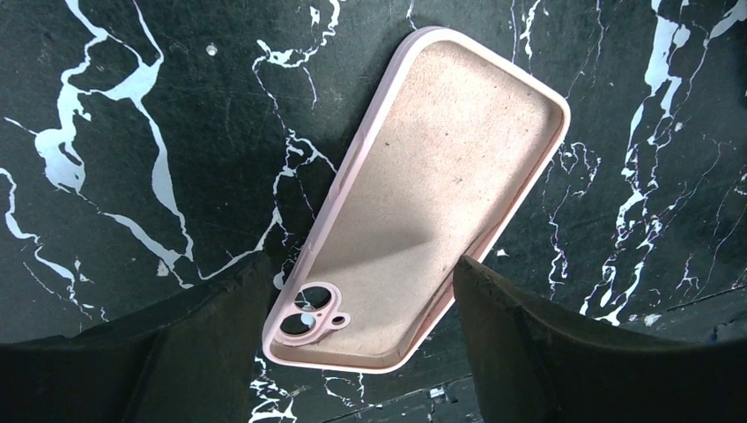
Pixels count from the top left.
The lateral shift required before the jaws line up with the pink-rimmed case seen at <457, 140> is 37mm to the right.
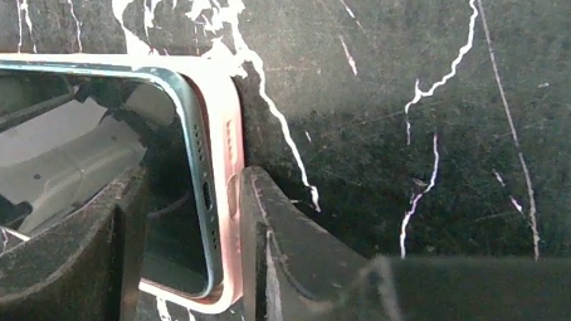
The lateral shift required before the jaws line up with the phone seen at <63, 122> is 42mm to the left.
